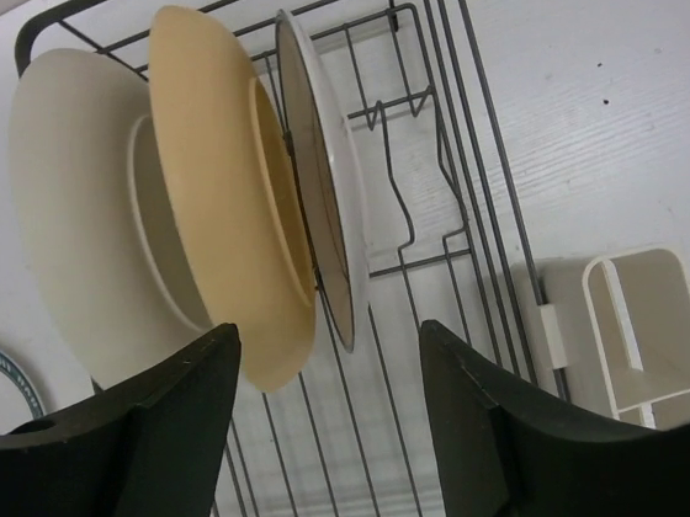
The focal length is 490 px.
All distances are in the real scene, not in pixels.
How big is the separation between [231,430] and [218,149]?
27.6 cm

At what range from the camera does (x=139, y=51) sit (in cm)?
38.8

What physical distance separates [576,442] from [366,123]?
326mm

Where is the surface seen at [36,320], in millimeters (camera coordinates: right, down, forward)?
(-268, 54, 418)

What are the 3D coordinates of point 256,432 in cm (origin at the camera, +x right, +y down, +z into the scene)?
(-6.9, 13.7, 37.8)

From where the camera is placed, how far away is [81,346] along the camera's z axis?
0.621ft

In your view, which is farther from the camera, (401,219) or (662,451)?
(401,219)

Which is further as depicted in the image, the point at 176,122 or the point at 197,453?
the point at 176,122

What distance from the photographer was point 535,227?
0.33 m

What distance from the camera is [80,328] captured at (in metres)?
0.19

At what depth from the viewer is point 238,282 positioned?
0.596 feet

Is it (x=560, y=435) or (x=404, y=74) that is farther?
(x=404, y=74)

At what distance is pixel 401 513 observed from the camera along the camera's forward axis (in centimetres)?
35.6

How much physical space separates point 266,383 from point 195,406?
4.47 inches

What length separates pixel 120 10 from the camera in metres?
0.39

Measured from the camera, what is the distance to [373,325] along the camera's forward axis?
352 mm

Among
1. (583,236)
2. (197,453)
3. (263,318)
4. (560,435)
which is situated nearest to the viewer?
(560,435)

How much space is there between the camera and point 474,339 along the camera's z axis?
34.0 centimetres

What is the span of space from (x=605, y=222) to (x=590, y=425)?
294 millimetres

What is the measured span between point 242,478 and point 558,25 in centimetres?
40.5

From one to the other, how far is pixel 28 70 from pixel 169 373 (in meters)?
0.17

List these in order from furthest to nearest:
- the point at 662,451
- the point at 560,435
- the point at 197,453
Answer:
1. the point at 197,453
2. the point at 560,435
3. the point at 662,451

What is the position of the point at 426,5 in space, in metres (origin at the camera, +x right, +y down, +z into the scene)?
(0.056, -0.172, 0.332)
